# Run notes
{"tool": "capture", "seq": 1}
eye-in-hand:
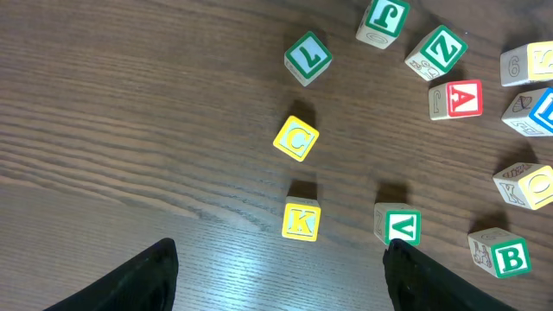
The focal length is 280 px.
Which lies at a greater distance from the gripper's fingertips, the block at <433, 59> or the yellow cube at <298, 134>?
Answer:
block
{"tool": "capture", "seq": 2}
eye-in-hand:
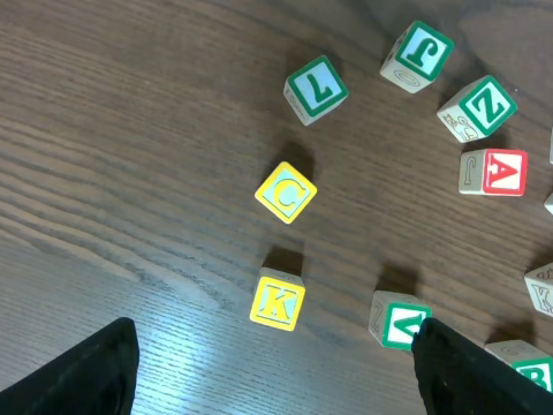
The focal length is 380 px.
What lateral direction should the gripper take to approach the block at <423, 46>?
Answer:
right
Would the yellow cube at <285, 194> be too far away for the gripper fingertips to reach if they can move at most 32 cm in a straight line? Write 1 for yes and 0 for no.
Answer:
0
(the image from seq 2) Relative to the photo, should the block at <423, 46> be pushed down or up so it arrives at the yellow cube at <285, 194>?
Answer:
down
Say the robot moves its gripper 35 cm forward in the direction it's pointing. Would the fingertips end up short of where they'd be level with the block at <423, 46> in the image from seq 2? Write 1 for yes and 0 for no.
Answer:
0
